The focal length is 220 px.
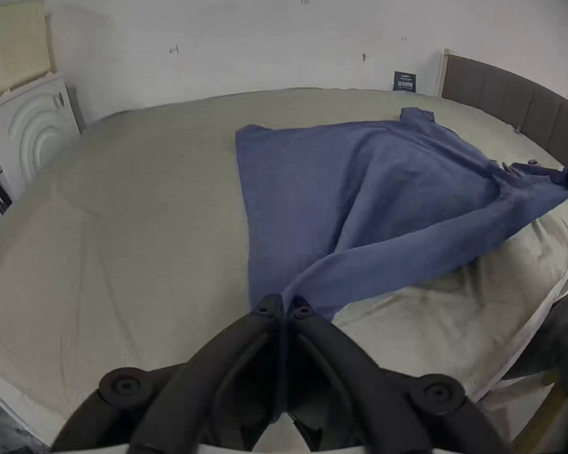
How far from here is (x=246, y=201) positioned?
30.1 centimetres

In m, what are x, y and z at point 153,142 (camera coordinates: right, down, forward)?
(-0.329, -0.205, 0.474)

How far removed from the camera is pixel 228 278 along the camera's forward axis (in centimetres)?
22.2

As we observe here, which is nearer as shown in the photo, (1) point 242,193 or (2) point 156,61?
(1) point 242,193

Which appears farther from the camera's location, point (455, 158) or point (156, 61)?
point (156, 61)

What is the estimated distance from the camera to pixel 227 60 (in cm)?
83.3

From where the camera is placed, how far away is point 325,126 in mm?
458

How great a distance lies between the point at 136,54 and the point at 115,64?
0.128 metres

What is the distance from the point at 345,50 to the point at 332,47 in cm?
7.9

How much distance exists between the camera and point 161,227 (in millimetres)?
270

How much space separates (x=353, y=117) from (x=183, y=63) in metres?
0.852

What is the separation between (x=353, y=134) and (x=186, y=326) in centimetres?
42.2

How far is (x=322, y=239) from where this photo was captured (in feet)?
0.803

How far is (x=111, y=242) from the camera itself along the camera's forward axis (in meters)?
0.249

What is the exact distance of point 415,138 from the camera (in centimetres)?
42.4

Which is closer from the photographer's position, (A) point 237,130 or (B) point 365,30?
(A) point 237,130

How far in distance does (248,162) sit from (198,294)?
239 millimetres

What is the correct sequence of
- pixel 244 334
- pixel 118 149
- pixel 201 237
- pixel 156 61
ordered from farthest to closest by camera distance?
pixel 156 61, pixel 118 149, pixel 201 237, pixel 244 334

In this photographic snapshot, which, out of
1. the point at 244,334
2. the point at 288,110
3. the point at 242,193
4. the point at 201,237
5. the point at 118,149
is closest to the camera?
the point at 244,334

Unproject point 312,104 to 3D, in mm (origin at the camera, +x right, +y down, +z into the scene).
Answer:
(99, -419, 684)

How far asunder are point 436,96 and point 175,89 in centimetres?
158.0

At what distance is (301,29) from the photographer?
78.0 centimetres

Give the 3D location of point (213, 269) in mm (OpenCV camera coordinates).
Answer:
(-74, 46, 229)
